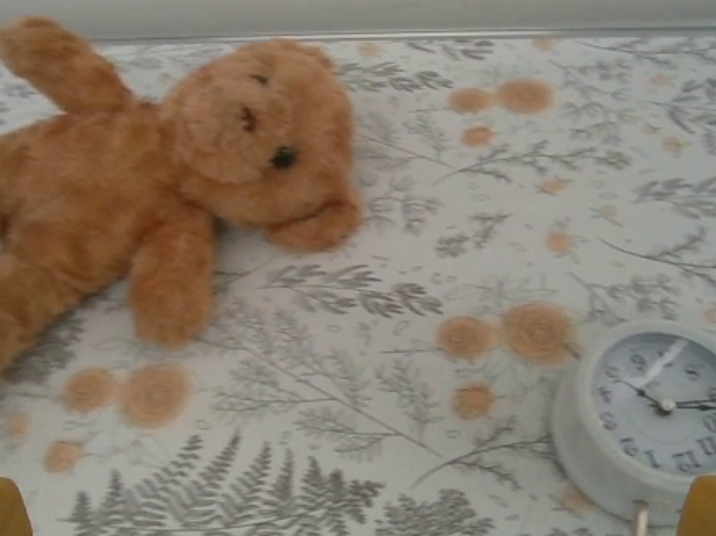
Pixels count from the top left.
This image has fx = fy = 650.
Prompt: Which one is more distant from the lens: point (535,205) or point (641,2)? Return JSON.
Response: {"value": "point (641,2)"}

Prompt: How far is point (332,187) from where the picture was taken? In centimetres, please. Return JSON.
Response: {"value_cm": 39.6}

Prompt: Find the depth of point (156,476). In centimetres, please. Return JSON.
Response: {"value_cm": 33.0}

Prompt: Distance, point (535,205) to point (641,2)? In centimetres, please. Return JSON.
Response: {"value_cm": 26.1}

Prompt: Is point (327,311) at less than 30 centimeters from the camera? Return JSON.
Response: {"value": false}

